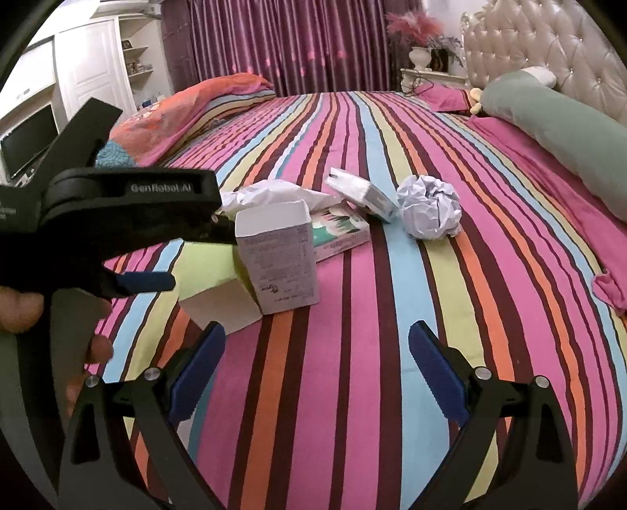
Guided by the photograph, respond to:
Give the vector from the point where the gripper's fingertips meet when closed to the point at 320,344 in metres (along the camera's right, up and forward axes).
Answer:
(0.001, -0.027, 0.040)

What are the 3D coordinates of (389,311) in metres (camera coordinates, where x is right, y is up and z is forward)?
(0.056, -0.043, 0.181)

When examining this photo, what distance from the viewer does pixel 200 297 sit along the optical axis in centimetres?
15.1

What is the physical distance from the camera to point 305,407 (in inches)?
5.39

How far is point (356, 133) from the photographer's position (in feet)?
1.607

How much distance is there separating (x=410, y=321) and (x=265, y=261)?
0.118 meters

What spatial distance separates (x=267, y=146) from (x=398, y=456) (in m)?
0.549

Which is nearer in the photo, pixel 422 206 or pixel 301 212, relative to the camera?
pixel 301 212

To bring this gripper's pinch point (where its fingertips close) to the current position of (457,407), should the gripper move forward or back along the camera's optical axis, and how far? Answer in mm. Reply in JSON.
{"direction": "back", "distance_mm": 69}

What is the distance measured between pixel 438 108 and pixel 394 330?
2.871 feet

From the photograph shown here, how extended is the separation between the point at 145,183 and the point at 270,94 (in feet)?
4.724

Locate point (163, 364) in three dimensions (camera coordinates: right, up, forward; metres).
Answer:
(-0.135, -0.093, 0.163)

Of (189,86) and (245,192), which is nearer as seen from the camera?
(245,192)

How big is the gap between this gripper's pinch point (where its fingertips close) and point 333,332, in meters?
0.052

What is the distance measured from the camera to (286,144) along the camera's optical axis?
47.3cm

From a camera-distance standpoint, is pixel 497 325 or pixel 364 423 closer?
pixel 364 423

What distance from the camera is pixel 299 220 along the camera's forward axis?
0.150 m

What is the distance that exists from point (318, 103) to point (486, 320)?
999 mm

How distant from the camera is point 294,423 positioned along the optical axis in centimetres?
13.0

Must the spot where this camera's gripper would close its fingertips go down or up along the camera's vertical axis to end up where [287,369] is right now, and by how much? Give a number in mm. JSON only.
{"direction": "down", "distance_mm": 43}

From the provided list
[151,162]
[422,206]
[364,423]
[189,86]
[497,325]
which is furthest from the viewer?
[189,86]

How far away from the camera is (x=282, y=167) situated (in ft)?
1.273

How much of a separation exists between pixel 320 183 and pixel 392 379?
0.269m

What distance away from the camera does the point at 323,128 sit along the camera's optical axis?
0.541m

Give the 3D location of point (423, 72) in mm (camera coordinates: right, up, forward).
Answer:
(681, 1197, 1105)

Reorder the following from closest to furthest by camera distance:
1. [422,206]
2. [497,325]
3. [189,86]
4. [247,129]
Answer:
[497,325]
[422,206]
[247,129]
[189,86]

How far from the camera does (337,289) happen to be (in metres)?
0.203
